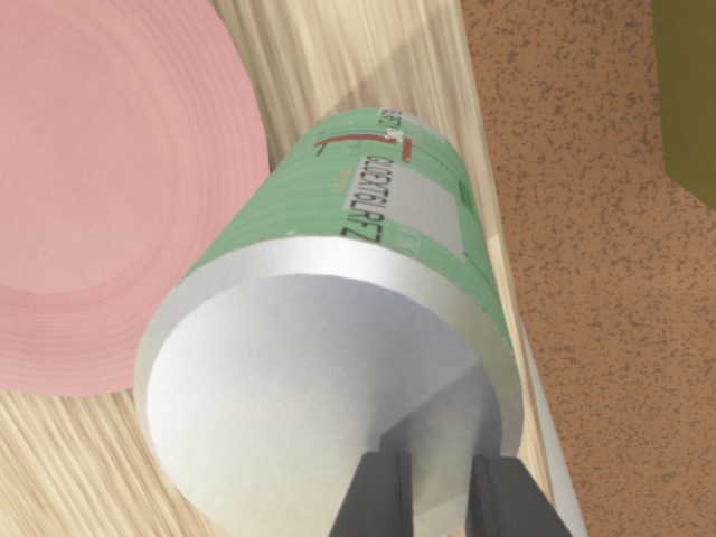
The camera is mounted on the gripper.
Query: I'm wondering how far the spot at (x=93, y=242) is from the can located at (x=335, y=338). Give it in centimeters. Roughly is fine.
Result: 16 centimetres
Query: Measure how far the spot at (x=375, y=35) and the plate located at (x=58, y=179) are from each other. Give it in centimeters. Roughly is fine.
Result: 12 centimetres
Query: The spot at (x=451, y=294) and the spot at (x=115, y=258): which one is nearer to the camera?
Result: the spot at (x=451, y=294)
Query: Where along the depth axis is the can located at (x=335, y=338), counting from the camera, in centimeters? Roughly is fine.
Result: 9 centimetres
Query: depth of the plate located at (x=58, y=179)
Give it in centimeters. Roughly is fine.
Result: 21 centimetres
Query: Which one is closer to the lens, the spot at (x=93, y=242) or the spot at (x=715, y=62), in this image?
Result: the spot at (x=93, y=242)
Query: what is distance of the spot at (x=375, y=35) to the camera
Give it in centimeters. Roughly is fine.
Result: 19 centimetres
